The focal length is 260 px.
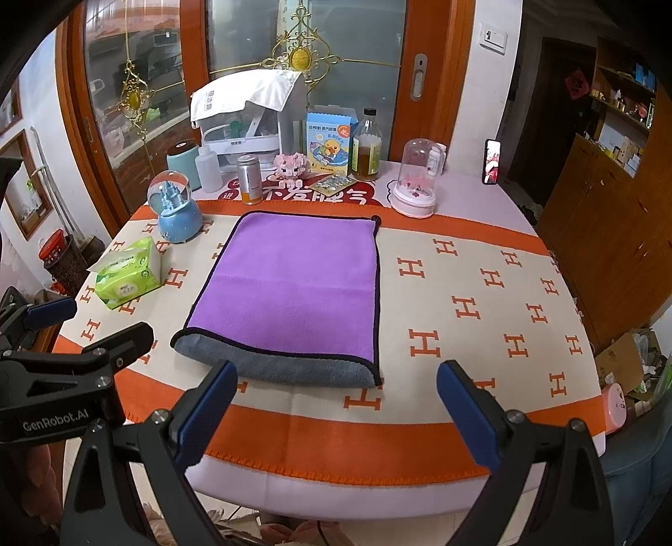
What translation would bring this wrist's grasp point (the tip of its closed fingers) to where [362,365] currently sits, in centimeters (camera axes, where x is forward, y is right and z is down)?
(18.3, 3.1, 6.0)

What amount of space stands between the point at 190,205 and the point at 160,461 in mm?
517

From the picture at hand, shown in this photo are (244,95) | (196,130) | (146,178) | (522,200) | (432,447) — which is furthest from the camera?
(522,200)

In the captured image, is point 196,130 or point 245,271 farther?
point 196,130

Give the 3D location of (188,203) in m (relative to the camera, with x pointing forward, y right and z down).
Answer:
(0.439, -0.301, -0.174)

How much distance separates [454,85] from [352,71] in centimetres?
30.7

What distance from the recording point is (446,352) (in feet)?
1.131

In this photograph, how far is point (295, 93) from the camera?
0.547 metres

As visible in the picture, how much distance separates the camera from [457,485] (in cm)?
22.4

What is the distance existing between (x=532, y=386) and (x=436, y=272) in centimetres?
26.9

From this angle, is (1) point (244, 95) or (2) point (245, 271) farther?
(1) point (244, 95)

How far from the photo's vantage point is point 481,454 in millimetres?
68

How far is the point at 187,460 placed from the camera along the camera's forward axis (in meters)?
0.062

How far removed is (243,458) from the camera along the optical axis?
0.801 ft

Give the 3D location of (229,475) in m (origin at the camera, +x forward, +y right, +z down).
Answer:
(0.227, -0.129, 0.223)

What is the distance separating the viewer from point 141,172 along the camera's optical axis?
97.9 cm

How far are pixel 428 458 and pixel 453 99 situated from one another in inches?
34.22

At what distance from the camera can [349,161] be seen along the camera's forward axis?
0.630 meters

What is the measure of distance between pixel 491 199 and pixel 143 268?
892mm

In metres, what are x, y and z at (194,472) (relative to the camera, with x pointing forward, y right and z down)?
(0.222, -0.177, 0.228)

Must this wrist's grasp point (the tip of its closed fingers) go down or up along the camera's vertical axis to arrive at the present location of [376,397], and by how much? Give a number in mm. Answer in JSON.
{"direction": "down", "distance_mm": 102}

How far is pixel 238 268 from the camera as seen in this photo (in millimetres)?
424

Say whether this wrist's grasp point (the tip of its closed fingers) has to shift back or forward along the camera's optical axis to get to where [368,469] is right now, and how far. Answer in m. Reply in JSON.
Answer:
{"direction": "forward", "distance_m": 0.116}

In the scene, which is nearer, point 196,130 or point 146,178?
point 196,130

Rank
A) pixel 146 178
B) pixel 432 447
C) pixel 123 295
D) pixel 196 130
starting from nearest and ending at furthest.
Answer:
1. pixel 432 447
2. pixel 123 295
3. pixel 196 130
4. pixel 146 178

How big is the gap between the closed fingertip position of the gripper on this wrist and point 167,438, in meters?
0.090

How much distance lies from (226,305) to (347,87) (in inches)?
27.83
